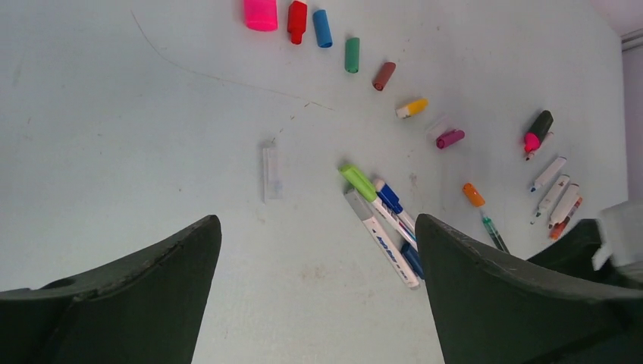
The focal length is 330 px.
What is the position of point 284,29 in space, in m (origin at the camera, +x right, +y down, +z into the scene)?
(-0.033, -0.130, 0.275)

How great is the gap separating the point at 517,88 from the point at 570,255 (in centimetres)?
30.4

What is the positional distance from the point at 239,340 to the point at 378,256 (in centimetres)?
14.2

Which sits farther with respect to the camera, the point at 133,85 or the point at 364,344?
the point at 364,344

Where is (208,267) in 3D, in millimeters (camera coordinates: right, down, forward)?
(-47, 34, 132)

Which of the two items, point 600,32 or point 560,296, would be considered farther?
point 600,32

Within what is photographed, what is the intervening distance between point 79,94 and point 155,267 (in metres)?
0.167

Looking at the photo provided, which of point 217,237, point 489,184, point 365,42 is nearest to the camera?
point 217,237

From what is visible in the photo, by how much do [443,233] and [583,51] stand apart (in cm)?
70.0

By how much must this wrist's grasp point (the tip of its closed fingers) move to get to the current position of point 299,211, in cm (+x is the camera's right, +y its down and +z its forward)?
(-1.7, 0.6, 11.9)

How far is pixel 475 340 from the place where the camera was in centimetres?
9.1

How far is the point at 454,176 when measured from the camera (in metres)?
0.374

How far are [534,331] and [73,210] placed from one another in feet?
0.751

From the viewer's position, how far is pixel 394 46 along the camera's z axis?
342mm

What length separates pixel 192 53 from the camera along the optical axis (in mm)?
234

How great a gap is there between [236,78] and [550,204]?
0.464 metres

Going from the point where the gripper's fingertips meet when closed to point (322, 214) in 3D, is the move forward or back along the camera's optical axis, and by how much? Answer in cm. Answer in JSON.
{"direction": "forward", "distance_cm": 12.9}

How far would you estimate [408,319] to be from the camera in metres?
0.319

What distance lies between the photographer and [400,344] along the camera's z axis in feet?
1.025

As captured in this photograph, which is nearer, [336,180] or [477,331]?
[477,331]

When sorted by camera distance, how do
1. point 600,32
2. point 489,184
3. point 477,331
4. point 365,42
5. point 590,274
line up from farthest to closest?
point 600,32 > point 489,184 > point 365,42 > point 590,274 > point 477,331

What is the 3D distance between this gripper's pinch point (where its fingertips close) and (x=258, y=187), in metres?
0.113

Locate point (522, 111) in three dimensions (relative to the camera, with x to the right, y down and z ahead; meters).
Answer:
(0.285, -0.103, 0.465)

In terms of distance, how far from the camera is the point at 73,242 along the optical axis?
189 mm

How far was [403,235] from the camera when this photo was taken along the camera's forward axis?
1.045ft

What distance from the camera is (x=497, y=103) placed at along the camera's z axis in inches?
17.08

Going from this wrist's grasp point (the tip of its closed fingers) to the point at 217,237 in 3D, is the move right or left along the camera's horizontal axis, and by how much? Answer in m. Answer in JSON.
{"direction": "left", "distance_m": 0.045}
